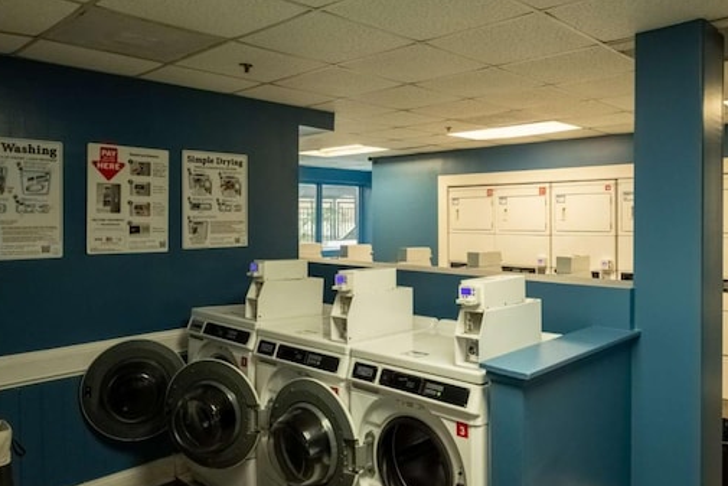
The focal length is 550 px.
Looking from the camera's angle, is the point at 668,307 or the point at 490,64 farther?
the point at 490,64

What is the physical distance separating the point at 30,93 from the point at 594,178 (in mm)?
4698

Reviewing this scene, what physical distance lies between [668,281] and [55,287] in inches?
120

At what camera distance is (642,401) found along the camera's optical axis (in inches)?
94.7

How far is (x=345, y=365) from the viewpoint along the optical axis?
237 centimetres

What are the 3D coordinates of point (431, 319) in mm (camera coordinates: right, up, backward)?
(354, -394, -2823)

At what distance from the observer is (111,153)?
10.4 ft

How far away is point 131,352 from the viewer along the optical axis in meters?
3.23

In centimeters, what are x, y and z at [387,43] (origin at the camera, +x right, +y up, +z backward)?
(11, 95, -256)

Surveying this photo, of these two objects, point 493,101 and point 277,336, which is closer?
point 277,336

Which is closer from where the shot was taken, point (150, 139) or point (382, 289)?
point (382, 289)

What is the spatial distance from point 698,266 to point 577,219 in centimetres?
331

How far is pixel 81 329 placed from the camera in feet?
10.3

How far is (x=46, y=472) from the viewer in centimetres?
301

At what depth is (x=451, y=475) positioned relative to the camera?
1.99m

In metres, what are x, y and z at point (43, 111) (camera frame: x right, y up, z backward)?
(-1.68, 0.69, -2.94)

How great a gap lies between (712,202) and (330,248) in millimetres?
7353

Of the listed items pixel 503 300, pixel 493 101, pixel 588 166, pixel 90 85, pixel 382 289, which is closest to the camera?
pixel 503 300

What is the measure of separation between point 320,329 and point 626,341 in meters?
1.45

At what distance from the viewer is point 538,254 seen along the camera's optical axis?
569 cm

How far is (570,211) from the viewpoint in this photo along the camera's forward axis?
5487 millimetres

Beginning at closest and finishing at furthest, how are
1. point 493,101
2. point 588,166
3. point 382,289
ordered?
point 382,289, point 493,101, point 588,166

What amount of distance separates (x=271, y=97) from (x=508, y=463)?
2.81m
